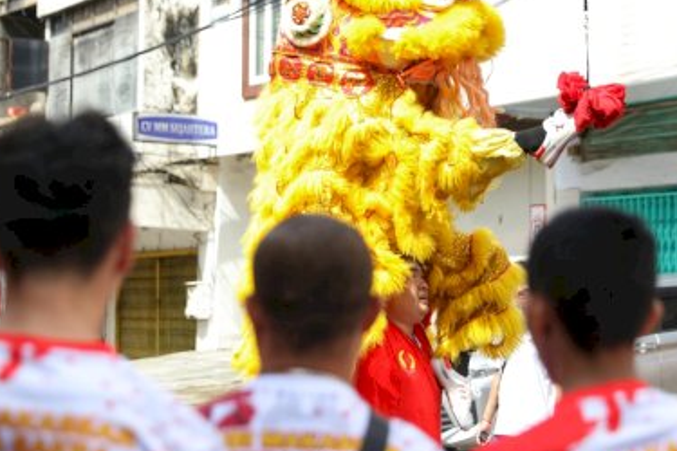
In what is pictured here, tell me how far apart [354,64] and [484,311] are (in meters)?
1.05

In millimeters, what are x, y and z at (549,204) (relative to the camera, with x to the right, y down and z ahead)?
(2165, -214, 17459)

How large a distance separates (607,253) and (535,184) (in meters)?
15.1

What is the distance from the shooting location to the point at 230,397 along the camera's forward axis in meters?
2.75

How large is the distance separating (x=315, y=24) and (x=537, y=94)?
10186mm

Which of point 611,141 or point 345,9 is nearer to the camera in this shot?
point 345,9

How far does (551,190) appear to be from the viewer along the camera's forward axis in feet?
57.6

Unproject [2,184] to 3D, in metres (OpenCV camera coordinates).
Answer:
(-0.51, -0.06, 2.56)

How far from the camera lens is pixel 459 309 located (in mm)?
6410

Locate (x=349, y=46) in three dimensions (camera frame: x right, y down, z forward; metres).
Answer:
(0.04, -0.66, 6.23)

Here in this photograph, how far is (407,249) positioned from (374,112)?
534mm

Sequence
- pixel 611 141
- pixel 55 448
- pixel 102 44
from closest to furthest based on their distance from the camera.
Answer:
pixel 55 448 → pixel 611 141 → pixel 102 44

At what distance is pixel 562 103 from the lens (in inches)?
233

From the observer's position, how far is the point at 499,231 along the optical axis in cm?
1839

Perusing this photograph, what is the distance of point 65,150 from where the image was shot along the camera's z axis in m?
2.57

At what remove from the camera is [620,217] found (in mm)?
2968

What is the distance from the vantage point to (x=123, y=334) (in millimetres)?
26371

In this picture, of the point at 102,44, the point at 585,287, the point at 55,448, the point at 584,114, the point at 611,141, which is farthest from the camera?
the point at 102,44

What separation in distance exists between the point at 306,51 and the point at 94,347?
4060 mm

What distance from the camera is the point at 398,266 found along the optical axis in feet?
19.7

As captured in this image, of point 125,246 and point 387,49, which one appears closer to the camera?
point 125,246

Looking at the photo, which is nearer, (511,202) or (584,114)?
(584,114)

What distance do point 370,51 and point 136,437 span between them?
13.1 feet
